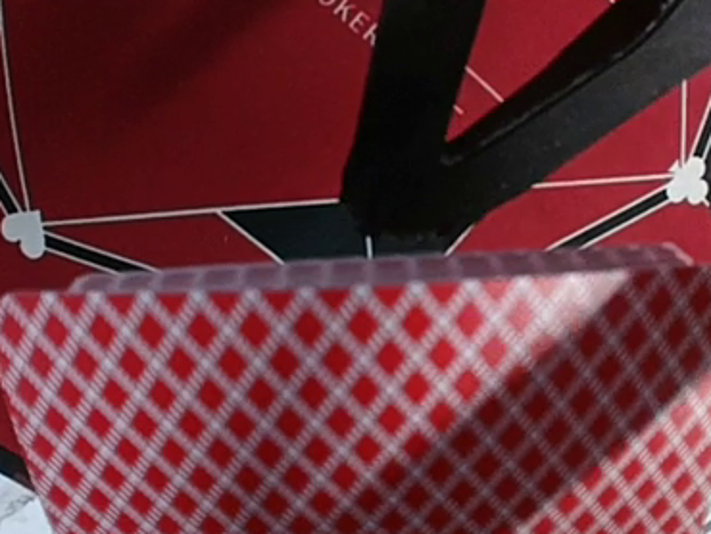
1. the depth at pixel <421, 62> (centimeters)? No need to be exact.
8 cm
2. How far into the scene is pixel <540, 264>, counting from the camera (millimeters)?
50 mm
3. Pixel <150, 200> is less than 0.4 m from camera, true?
yes
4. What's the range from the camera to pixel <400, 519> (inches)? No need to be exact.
2 in
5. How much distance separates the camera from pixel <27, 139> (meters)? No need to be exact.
0.17 m
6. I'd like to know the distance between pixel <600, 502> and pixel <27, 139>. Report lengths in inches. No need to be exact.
7 in
